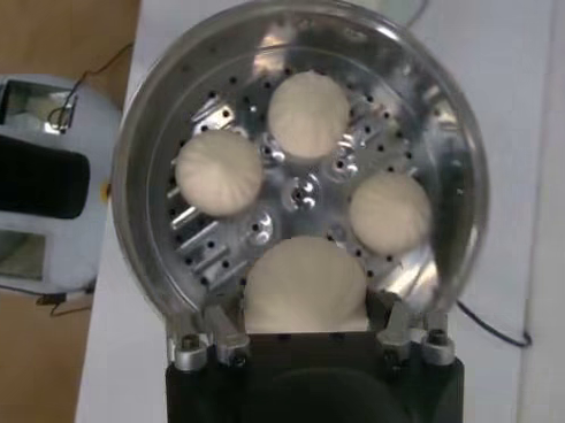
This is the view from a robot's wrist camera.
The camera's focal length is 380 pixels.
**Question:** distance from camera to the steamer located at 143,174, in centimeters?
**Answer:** ~34.2 cm

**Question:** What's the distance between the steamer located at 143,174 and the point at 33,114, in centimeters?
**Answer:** ~97.7 cm

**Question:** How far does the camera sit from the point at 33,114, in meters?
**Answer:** ~1.091 m

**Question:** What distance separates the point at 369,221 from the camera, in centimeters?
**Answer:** ~33.7 cm

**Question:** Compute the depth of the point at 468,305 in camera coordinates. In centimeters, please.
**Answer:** ~52.3 cm

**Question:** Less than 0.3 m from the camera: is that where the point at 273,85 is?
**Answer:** no

